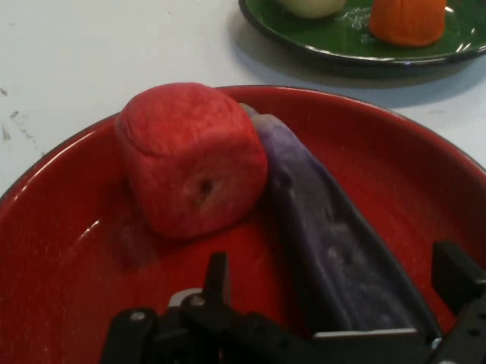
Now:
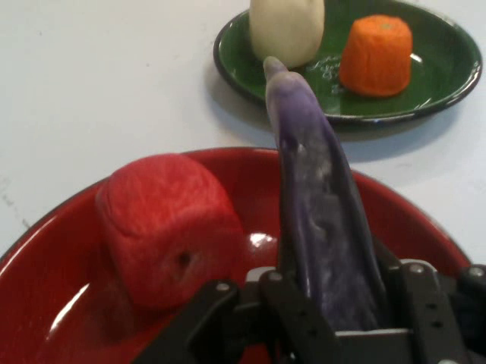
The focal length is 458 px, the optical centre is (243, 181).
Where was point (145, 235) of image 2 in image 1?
[166, 155]
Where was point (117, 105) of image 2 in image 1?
[137, 50]
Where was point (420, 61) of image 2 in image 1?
[454, 12]
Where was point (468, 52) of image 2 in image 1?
out of view
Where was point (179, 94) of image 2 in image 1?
[201, 41]
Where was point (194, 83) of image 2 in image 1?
[216, 30]
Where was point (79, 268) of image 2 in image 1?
[97, 198]
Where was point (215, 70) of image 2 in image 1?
[241, 17]
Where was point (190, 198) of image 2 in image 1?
[214, 121]
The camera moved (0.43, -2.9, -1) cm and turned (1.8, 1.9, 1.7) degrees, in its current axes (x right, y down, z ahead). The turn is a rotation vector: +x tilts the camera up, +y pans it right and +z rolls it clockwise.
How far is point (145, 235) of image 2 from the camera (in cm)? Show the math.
In image 1: (166, 155)
Lens distortion: small
Without the rotation = (166, 155) rotated by (-1.8, -1.9, -1.7) degrees = (150, 172)
Shift in y = 172 - 235 = -63 px
Pixels from centre = 172 - 181 = -9 px
Depth = (focal length * move down - pixels from centre * move ahead) / shift = (458 * (-2.9) - (-9) * (-1)) / (-63) = (-1328.2 - 9) / (-63) = -1337.2 / (-63) = 21.2 cm
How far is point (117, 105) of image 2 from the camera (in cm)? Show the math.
In image 1: (137, 50)
Lens distortion: small
Without the rotation = (137, 50) rotated by (-1.8, -1.9, -1.7) degrees = (118, 68)
Shift in y = 68 - 105 = -37 px
Pixels from centre = 68 - 181 = -113 px
Depth = (focal length * move down - pixels from centre * move ahead) / shift = (458 * (-2.9) - (-113) * (-1)) / (-37) = (-1328.2 - 113) / (-37) = -1441.2 / (-37) = 39.0 cm
